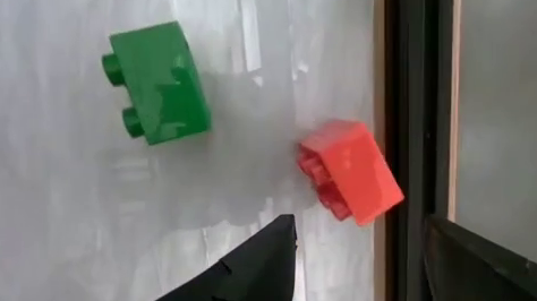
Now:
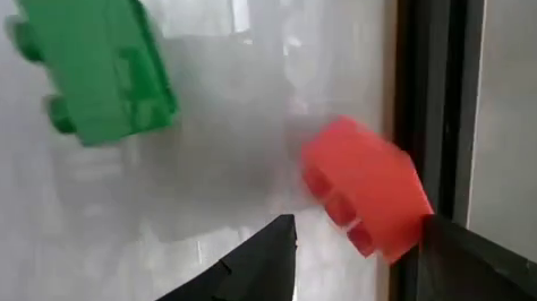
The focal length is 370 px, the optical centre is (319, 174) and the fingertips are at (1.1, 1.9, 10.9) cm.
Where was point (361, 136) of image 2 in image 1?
[350, 133]
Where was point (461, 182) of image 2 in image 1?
[441, 181]
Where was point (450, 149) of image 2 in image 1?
[430, 152]
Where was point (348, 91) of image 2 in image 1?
[345, 106]
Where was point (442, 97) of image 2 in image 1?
[421, 110]
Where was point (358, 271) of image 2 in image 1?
[357, 257]
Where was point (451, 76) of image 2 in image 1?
[428, 92]
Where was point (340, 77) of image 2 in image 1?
[339, 95]
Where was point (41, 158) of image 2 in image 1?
[102, 158]
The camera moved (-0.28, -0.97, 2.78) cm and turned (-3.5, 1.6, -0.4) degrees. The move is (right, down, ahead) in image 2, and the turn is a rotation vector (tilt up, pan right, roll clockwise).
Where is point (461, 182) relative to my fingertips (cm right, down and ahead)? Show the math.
In image 1: (441, 181)
Lens distortion: small
With the camera's turn undone = (441, 181) rotated by (3.5, -1.6, 0.4) degrees = (430, 159)
Disparity in x = 430 − 461 = -31 px
Pixels from centre = 430 − 319 = 111 px
Depth = (focal length × move right − pixels from centre × move ahead) / disparity = (370 × (-0.28) − 111 × 2.78) / (-31) = (-103.6 − 308.58) / (-31) = -412.18 / (-31) = 13.3 cm
Right of the camera = (x − centre x) × depth / focal length = (461 − 319) × 13.3 / 370 = 5.1 cm
Down from the camera = (y − centre y) × depth / focal length = (182 − 174) × 13.3 / 370 = 0.3 cm
From the fingertips = (right, down, depth) − fingertips = (5.1, 0.3, 13.3) − (1.1, 1.9, 10.9) = (4.0, -1.6, 2.4) cm
Between the fingers? no
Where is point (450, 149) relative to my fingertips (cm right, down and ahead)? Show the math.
In image 1: (430, 152)
Lens distortion: small
With the camera's turn undone = (430, 152) rotated by (3.5, -1.6, 0.4) degrees = (420, 130)
Disparity in x = 420 − 450 = -30 px
Pixels from centre = 420 − 319 = 101 px
Depth = (focal length × move right − pixels from centre × move ahead) / disparity = (370 × (-0.28) − 101 × 2.78) / (-30) = (-103.6 − 280.78) / (-30) = -384.38 / (-30) = 12.8 cm
Right of the camera = (x − centre x) × depth / focal length = (450 − 319) × 12.8 / 370 = 4.5 cm
Down from the camera = (y − centre y) × depth / focal length = (149 − 174) × 12.8 / 370 = -0.9 cm
From the fingertips = (right, down, depth) − fingertips = (4.5, -0.9, 12.8) − (1.1, 1.9, 10.9) = (3.4, -2.8, 1.9) cm
Between the fingers? no
